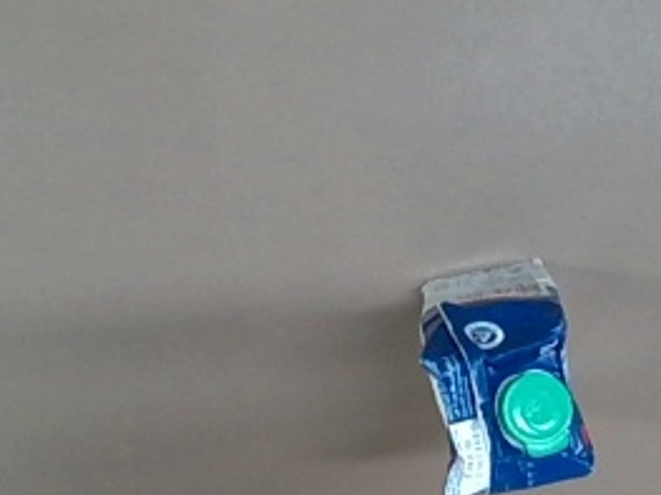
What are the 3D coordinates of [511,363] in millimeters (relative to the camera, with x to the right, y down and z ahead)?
(77, 49, 405)

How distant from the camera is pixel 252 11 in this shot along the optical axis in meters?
0.60

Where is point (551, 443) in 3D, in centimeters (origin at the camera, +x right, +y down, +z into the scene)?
(9.3, 8.2, 39.6)

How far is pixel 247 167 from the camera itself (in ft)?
2.00

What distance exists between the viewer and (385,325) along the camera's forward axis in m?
0.61

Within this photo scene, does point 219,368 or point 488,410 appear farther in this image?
point 219,368

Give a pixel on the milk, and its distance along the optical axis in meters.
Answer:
(506,403), 0.399 meters

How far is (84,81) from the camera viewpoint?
0.62 meters

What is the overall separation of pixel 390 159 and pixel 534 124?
0.294 ft

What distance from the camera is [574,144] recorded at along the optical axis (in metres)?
0.58

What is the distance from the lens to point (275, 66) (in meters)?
0.60

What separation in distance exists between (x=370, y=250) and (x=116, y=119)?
6.79 inches

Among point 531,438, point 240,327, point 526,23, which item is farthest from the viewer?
point 240,327

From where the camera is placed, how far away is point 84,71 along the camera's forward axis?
61.9 centimetres

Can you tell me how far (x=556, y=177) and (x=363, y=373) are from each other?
171mm

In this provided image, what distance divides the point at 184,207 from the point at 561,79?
243mm

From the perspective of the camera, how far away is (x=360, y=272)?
23.92 inches

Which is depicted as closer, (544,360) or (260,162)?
(544,360)
